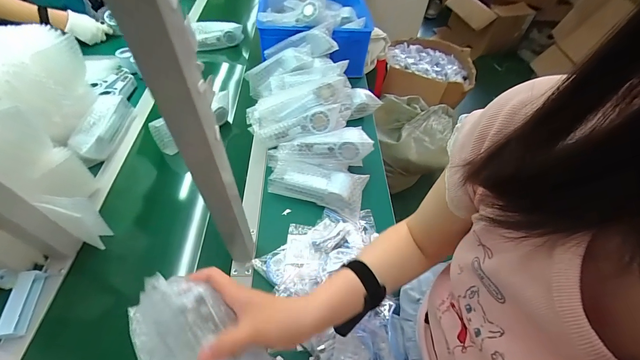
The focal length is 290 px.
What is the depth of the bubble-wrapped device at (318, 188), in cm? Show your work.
Opposite edges: (267, 177), (361, 204)
Physical size ≈ 21.9 cm
Apparent size = sqrt((361 - 267)^2 + (204 - 177)^2) = 98 px
Distance = focal length * physical size / apparent size = 290 * 21.9 / 98 = 64.8 cm
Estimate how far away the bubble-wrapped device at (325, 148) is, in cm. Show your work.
Opposite edges: (277, 147), (373, 147)
Physical size ≈ 21.9 cm
Apparent size = 373 - 277 = 96 px
Distance = focal length * physical size / apparent size = 290 * 21.9 / 96 = 66.2 cm
